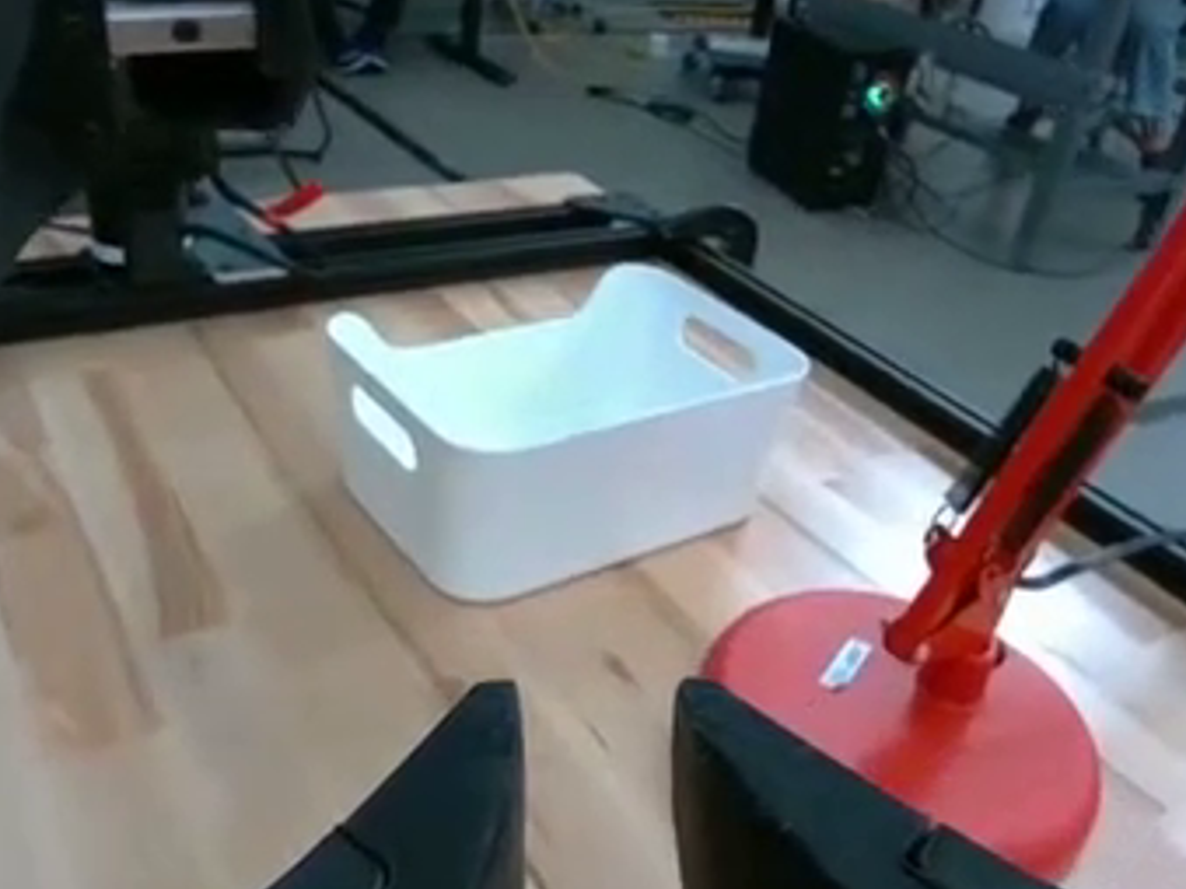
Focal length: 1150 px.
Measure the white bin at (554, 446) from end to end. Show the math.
Actual size ≈ 20.9 cm
Edges: (343, 469), (795, 394)
Apparent size = √((795 − 343)² + (469 − 394)²) = 458 px
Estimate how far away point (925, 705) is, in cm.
42.0
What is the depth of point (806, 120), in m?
3.550
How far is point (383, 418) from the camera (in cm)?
50.7
